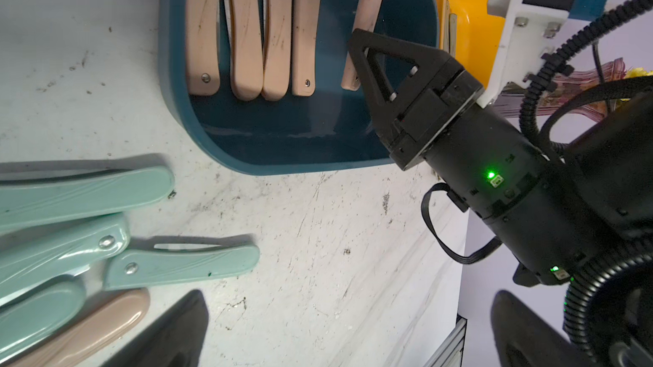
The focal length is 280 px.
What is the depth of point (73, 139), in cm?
14.9
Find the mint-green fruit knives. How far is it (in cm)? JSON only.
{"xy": [56, 194], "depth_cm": 14.0}
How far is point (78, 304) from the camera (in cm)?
15.2
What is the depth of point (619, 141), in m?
0.134
